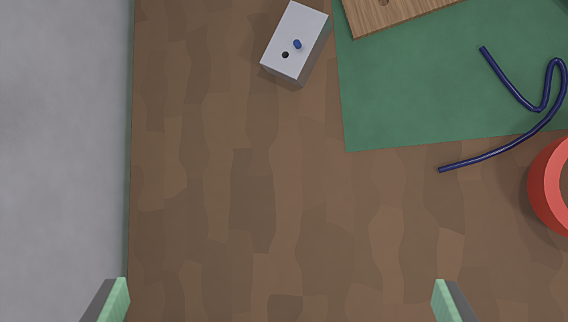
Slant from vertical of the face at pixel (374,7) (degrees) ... 90 deg
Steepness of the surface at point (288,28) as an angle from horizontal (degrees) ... 0 deg
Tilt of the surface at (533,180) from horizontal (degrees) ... 90 deg
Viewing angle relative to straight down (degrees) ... 15 deg
